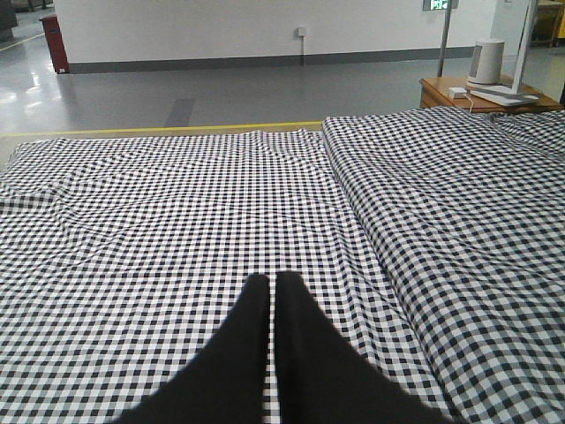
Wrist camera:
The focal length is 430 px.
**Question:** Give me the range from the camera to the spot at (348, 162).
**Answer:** 114.9 cm

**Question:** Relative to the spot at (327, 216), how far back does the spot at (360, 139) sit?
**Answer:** 25.6 cm

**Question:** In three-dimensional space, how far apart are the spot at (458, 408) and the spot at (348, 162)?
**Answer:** 69.8 cm

